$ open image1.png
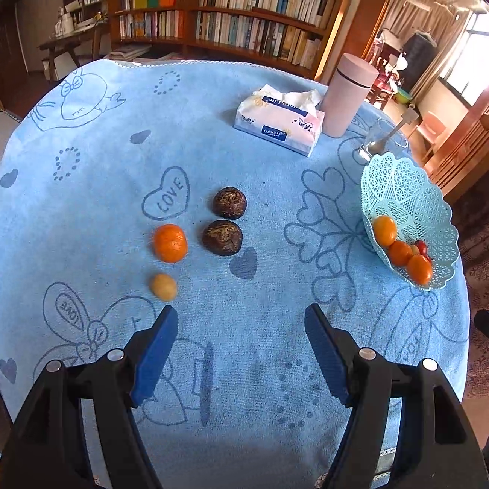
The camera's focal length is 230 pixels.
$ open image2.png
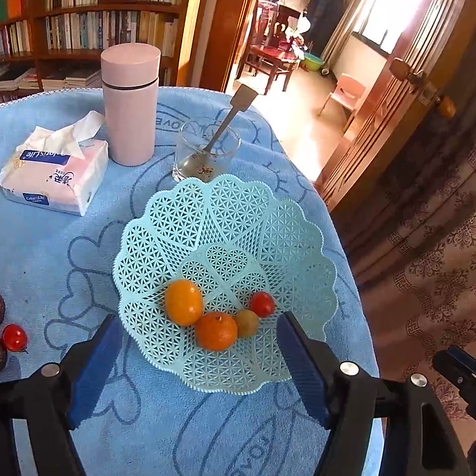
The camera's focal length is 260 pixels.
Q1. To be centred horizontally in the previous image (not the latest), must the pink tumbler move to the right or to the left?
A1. Left

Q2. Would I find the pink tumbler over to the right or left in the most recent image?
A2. Left

